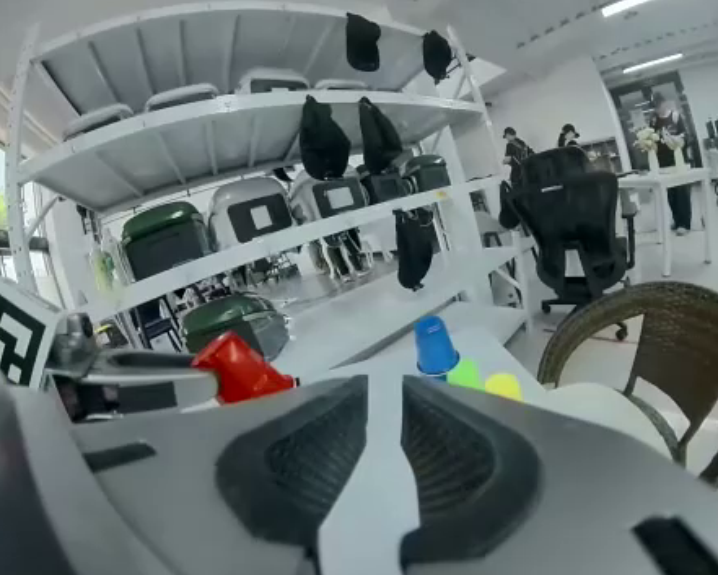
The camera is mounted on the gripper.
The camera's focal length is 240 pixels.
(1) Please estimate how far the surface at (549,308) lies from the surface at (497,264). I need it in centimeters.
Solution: 78.9
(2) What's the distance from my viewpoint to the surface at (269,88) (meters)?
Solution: 0.729
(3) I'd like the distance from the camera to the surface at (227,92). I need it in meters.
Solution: 0.987
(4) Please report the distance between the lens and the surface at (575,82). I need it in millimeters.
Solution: 2287
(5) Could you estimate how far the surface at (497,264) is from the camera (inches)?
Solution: 46.2
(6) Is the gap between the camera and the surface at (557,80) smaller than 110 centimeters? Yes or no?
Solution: No.
